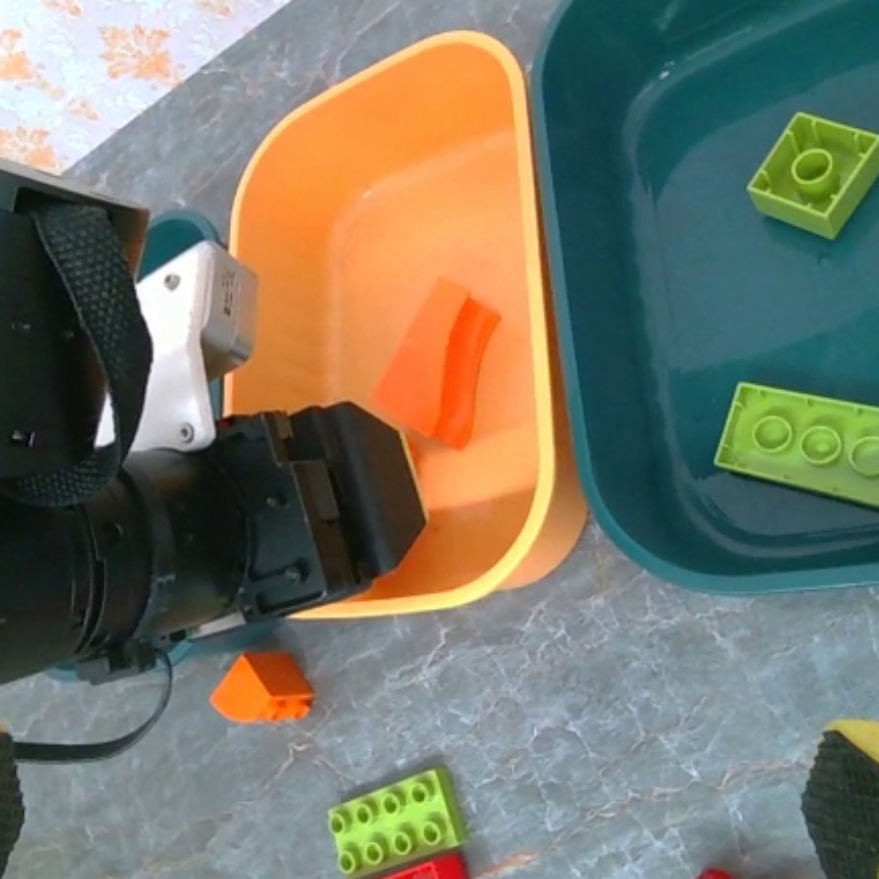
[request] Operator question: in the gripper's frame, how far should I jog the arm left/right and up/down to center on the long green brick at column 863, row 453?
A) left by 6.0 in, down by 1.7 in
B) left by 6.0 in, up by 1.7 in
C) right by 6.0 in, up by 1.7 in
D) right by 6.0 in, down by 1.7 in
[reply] D)
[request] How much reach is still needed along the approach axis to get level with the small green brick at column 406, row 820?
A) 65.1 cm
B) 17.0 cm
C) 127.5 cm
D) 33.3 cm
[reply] B)
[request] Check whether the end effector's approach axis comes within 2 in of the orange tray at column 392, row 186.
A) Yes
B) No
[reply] A)
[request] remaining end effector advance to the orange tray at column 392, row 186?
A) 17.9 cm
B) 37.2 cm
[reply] B)
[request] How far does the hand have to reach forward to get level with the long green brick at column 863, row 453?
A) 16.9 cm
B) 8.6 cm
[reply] A)
